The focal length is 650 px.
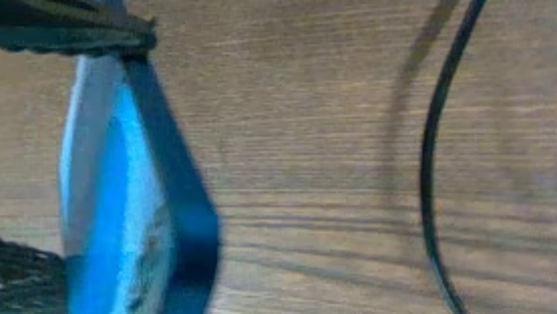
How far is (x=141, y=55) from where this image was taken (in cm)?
15.8

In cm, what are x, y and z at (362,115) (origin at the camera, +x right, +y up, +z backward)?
(3.2, 1.7, -26.9)

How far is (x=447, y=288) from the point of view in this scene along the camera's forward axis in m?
0.247

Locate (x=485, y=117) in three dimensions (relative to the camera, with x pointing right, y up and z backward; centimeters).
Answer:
(7.3, 1.5, -25.4)

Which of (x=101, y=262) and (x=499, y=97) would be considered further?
(x=499, y=97)

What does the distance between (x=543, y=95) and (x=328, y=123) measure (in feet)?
0.250

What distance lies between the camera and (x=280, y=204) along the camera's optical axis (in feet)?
0.924

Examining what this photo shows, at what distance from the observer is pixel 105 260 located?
0.140 metres

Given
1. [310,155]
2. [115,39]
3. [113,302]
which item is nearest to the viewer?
[113,302]

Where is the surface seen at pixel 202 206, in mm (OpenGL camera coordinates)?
(-13, -8, -106)

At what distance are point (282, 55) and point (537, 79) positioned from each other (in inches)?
3.72

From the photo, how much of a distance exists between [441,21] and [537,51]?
0.034m

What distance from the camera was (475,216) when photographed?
256 millimetres

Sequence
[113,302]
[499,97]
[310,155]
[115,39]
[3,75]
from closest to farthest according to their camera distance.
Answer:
1. [113,302]
2. [115,39]
3. [499,97]
4. [310,155]
5. [3,75]

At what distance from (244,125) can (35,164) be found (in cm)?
12.2

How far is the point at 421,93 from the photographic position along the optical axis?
0.261 meters

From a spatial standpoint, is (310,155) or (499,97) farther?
(310,155)

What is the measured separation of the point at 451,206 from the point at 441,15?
0.071 m

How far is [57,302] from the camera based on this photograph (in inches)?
7.02

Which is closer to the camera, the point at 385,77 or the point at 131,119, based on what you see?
the point at 131,119

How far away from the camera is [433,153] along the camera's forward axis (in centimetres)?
26.0

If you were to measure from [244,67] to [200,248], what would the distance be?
19.4cm

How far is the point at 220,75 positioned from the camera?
290mm
